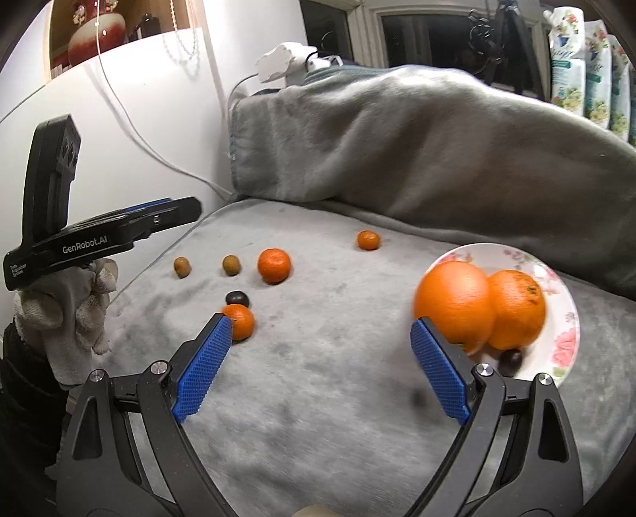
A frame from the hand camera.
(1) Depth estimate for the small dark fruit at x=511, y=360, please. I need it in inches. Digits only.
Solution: 5.4
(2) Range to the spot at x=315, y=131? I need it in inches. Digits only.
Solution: 12.1
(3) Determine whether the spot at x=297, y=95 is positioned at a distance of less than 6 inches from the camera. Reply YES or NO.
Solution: NO
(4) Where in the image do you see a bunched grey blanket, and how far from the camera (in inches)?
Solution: x=417, y=131, 9.5 inches
